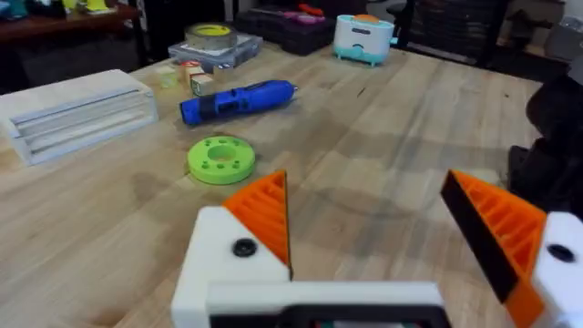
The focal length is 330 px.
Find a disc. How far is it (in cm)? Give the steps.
Position in the image: (221, 156)
Endpoints: (188, 160), (254, 160)
Apparent span = 254 − 188 = 66 px
True span ≈ 8.5 cm
Depth = focal length × true span / apparent span = 330 × 8.5 / 66 = 42.5 cm
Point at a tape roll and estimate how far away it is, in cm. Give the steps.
Position in the image: (209, 35)
Endpoints: (186, 36), (236, 36)
Apparent span = 236 − 186 = 50 px
True span ≈ 10.6 cm
Depth = focal length × true span / apparent span = 330 × 10.6 / 50 = 70.0 cm
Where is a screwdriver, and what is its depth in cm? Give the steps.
Position in the image: (260, 97)
Endpoints: (182, 115), (296, 88)
Apparent span = √((296 − 182)² + (115 − 88)²) = 117 px
True span ≈ 20.0 cm
Depth = focal length × true span / apparent span = 330 × 20.0 / 117 = 56.4 cm
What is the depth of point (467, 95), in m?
0.70
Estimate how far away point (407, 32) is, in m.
1.76
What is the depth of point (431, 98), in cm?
67.8
